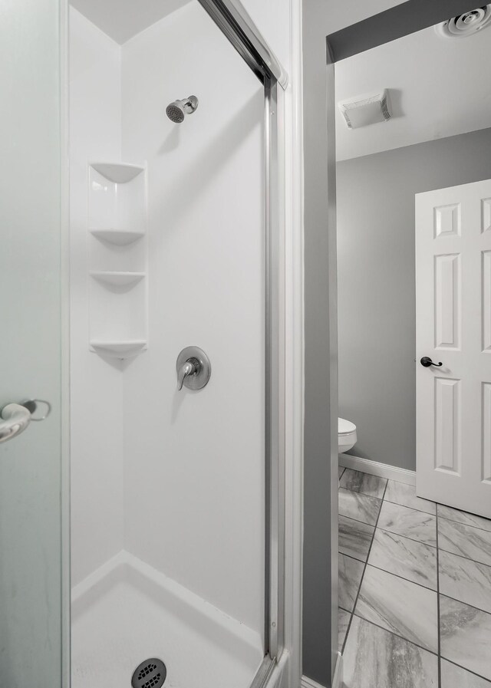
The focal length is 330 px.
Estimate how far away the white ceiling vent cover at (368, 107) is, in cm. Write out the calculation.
Edges: (342, 117), (388, 104)
Actual span ~ 27.2 cm
Apparent span = sqrt((388 - 342)**2 + (117 - 104)**2) = 48 px
Depth = focal length * actual span / apparent span = 330 * 27.2 / 48 = 187.0 cm
